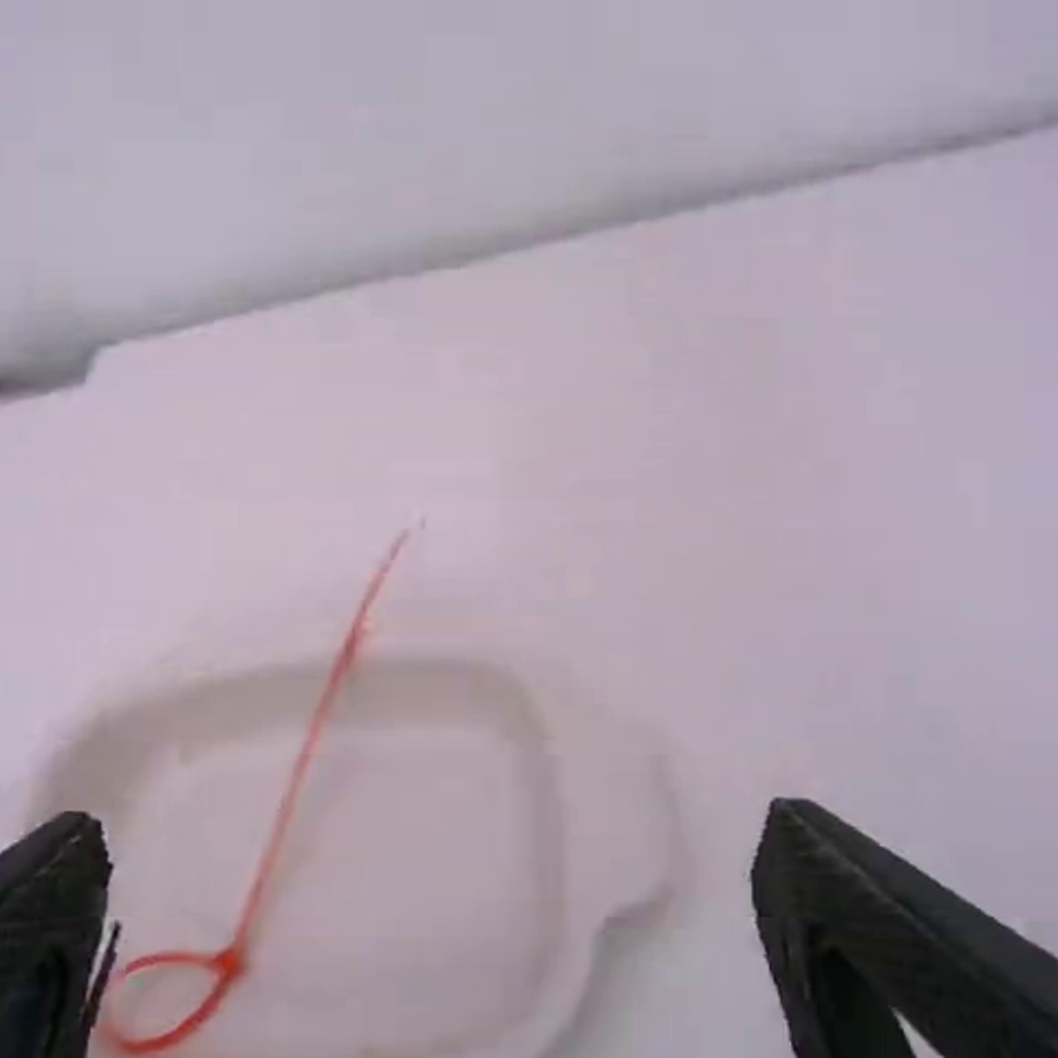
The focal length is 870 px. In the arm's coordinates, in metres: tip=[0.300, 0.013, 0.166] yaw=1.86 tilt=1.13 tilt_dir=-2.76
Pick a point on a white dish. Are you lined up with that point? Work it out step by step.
White dish: at (602, 796)
Where the gripper would land if it went straight down: below the picture
Error right in the picture ≈ 0.019 m
Error up in the picture ≈ 0.073 m
Picture right, in the arm's axes = (cos(yaw), sin(yaw)) = (cos(1.86), sin(1.86)) = (-0.285, 0.958)
Picture up, in the arm's axes = (-sin(yaw), cos(yaw)) = (-0.958, -0.285)
Move = error right × picture right + error up × picture up = 0.019 × (-0.285, 0.958) + 0.073 × (-0.958, -0.285) = (-0.075, -0.003) m
Target = tip + move = (0.300, 0.013) + (-0.075, -0.003) = (0.225, 0.010) m
Distance to move = √((-0.075)² + (-0.003)²) = 0.075 m
Lined up (within 0.02 m)? 0.075 ≥ 0.02, so no
